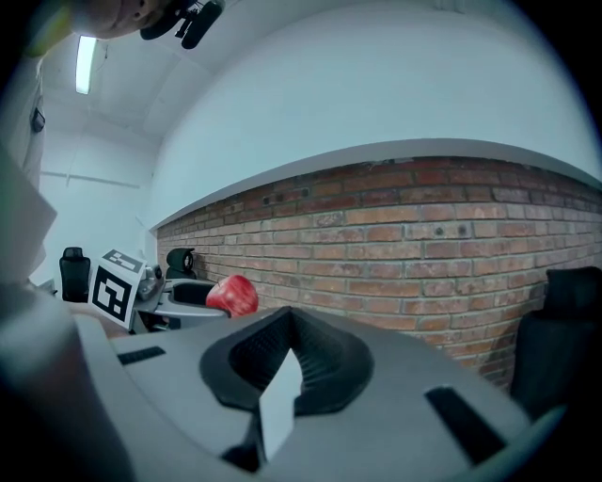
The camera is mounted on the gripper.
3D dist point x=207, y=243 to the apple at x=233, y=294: 0.841 m
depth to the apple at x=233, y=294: 0.186 m
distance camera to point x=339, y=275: 0.463 m
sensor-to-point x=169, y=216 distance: 0.922 m
